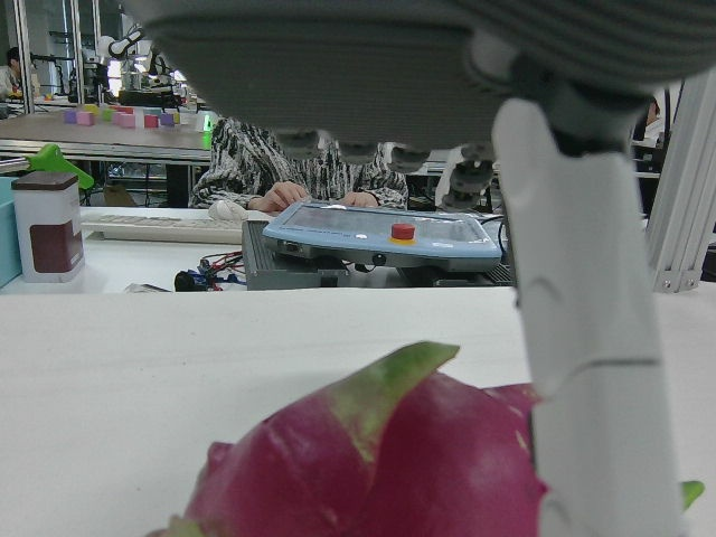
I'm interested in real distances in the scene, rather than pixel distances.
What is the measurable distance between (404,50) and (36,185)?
715mm

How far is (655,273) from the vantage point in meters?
0.577

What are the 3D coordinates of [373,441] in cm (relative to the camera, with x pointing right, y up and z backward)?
(0.4, -4.9, -14.6)

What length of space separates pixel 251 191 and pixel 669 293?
1032 mm

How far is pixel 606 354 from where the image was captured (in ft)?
0.214

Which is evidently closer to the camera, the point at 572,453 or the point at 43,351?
the point at 572,453

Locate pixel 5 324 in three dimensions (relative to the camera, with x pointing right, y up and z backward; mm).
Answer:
(-270, -45, -392)

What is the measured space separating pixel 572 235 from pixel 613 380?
1.9 cm

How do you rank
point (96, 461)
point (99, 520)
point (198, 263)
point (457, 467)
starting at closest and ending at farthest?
point (457, 467) < point (99, 520) < point (96, 461) < point (198, 263)

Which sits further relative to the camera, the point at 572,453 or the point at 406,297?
the point at 406,297

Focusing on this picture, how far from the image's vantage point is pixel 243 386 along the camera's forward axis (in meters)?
0.337

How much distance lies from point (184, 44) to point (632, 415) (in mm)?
84

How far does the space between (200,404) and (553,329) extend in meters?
0.285

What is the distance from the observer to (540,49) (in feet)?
0.219

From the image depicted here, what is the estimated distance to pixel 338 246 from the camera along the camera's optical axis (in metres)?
0.682

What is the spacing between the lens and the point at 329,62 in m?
0.083

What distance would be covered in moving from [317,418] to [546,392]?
0.096 metres

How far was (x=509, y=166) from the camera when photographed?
0.247ft

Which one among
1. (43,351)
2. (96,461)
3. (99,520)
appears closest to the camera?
(99,520)

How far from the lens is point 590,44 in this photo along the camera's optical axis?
64 millimetres

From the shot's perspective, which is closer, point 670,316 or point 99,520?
point 99,520

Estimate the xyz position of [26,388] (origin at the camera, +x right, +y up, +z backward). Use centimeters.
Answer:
(-20.5, -7.5, -31.7)

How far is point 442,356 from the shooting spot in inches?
6.74
